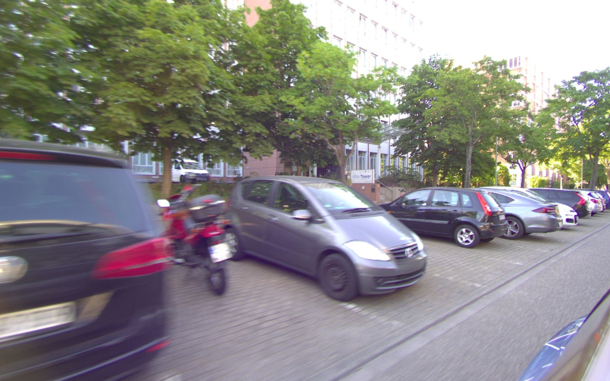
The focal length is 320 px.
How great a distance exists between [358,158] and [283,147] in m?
16.1

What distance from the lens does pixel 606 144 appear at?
96.9 feet

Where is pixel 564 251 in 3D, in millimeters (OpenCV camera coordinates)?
(6275, 1426, 7782)

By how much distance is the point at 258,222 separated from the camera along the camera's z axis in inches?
211

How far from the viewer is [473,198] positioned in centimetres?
802

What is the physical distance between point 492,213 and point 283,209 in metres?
5.52

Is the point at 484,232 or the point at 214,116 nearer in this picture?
the point at 484,232

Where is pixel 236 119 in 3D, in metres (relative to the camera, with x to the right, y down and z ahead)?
(-2.64, -2.64, 12.19)

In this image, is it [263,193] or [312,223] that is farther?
[263,193]

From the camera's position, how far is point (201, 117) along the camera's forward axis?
11239 mm

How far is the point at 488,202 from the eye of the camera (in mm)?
7739

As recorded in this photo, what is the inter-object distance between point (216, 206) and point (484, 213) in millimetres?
6676

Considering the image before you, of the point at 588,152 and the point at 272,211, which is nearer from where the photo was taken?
the point at 272,211

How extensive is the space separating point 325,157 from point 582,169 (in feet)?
159

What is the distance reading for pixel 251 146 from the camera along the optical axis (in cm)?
1280

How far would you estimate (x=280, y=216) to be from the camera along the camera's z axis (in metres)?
4.94

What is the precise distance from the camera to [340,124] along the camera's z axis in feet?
48.9

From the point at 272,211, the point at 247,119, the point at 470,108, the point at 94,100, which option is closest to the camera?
the point at 272,211

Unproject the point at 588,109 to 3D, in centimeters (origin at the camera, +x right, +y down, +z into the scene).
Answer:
(2426, -670, 2746)

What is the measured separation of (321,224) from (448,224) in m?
5.21

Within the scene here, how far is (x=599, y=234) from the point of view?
10857 mm

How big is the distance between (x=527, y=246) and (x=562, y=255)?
2.87 feet

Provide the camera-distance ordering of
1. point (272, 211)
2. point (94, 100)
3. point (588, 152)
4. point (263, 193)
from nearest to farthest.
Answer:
point (272, 211) → point (263, 193) → point (94, 100) → point (588, 152)
